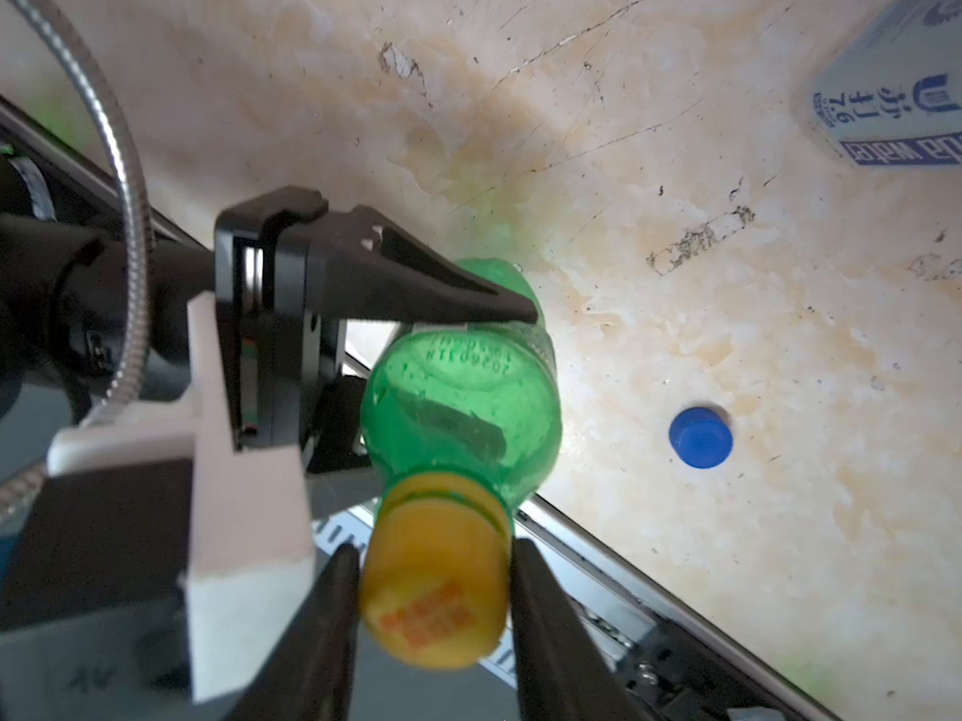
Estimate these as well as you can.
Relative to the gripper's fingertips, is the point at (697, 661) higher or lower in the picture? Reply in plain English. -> The point at (697, 661) is lower in the picture.
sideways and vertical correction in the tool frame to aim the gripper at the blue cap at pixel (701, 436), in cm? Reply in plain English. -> To center the blue cap at pixel (701, 436) on the tool axis, the gripper moves 15.6 centimeters right and 9.3 centimeters down.
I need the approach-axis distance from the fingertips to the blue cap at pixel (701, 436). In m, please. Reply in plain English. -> Along where the gripper points, the separation between its tips and the blue cap at pixel (701, 436) is 0.150 meters.
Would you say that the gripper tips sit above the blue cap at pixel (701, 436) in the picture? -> No.
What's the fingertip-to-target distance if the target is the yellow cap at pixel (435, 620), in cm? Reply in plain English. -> The gap between the jaw tips and the yellow cap at pixel (435, 620) is about 1.4 centimeters.
